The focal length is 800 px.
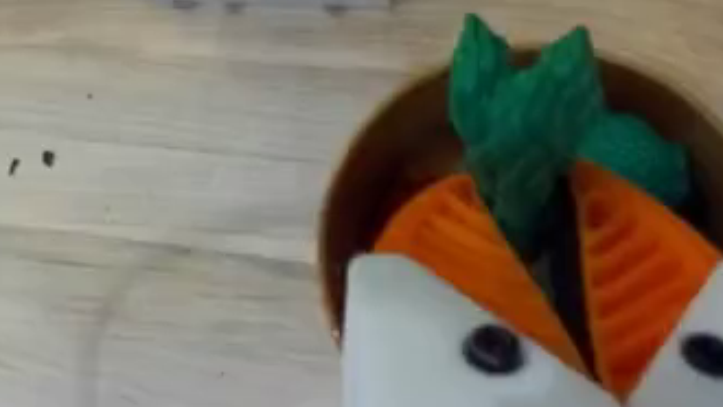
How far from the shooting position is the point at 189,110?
1.244ft

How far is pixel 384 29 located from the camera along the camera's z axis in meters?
0.371

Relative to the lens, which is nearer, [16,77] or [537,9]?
[537,9]

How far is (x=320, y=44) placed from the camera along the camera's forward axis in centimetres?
37.4

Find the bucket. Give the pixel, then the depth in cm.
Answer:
(373, 191), 29.3 cm

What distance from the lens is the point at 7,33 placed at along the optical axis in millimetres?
401

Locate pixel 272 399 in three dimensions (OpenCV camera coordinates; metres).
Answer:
(-0.039, 0.085, 0.354)

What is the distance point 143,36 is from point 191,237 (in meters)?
0.105

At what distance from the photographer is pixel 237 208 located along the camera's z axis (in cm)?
36.9

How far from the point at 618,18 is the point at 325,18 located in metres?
0.133

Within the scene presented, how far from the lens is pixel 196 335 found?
0.363 m

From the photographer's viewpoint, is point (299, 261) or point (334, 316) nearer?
point (334, 316)

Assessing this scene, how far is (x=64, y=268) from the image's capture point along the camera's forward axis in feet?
1.237

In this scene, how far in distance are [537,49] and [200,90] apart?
0.585ft

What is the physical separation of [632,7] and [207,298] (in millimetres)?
231

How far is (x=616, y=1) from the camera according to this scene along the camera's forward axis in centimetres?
35.6

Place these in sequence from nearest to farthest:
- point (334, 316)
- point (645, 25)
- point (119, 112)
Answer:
point (334, 316) < point (645, 25) < point (119, 112)

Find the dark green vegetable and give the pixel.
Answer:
(533, 121)

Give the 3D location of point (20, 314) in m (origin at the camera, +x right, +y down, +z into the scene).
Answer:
(-0.162, 0.053, 0.377)
